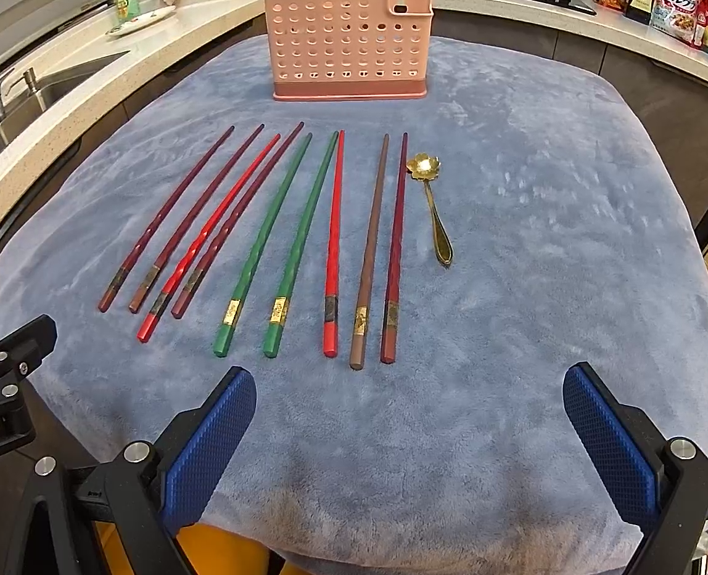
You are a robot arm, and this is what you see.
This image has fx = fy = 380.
(1) What's the distance from my viewpoint to the point at (x=333, y=445)? Tell me briefly.
Solution: Roughly 19.1 cm.
(2) Taking depth into account, what's the distance between the point at (x=333, y=445) and the point at (x=349, y=289)? Tell me briefly.
Solution: Approximately 10.2 cm.
(3) How far is the point at (x=549, y=358) from me, looking through this camera? Tell me briefly.
Solution: Depth: 20.9 cm.
(4) At what distance from the camera does the point at (x=128, y=112) appear? Tell me briefly.
Solution: It's roughly 49.4 cm from the lens.
(5) Camera distance of the point at (x=509, y=485)? Tell me briefly.
Solution: Depth: 16.8 cm.
(6) Please tell me the depth of the point at (x=349, y=289) as seen from the camera. Tell me briefly.
Solution: Close to 25.1 cm.
(7) Can you tell how far the point at (x=110, y=98) is from the camera? Tell me briefly.
Solution: 43.2 cm from the camera.
(8) How far off is the point at (x=663, y=7) from whoever took this picture? Tell me briefly.
Solution: The depth is 58.7 cm.
